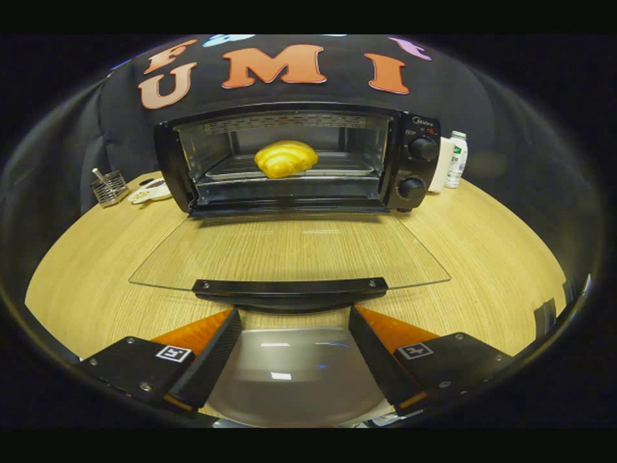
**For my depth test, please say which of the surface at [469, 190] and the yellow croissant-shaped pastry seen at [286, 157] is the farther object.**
It would be the surface at [469, 190].

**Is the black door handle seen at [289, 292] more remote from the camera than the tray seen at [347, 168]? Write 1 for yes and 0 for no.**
0

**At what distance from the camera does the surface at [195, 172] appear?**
It's about 27.0 centimetres away.

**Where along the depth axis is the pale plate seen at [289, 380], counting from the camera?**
The depth is 11.2 centimetres.

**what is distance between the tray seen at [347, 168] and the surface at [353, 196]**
Estimated: 4.9 centimetres.

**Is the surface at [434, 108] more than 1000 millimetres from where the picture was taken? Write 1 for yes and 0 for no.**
0

